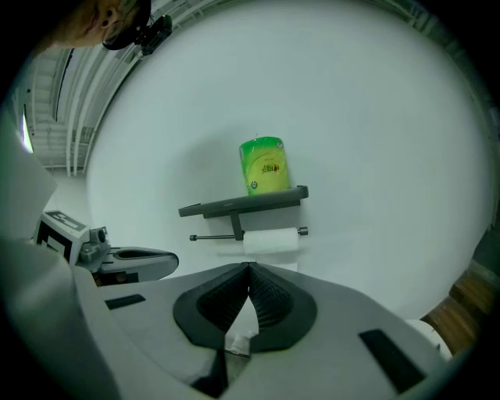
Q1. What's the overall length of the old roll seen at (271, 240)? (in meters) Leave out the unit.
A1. 0.11

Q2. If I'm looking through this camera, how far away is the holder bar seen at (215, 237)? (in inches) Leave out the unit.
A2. 11

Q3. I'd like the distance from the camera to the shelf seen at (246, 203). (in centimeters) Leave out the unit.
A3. 21

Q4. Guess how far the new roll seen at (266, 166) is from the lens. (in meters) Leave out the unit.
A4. 0.20

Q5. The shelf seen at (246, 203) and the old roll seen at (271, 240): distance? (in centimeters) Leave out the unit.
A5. 8

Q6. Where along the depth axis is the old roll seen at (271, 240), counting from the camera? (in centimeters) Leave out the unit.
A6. 22

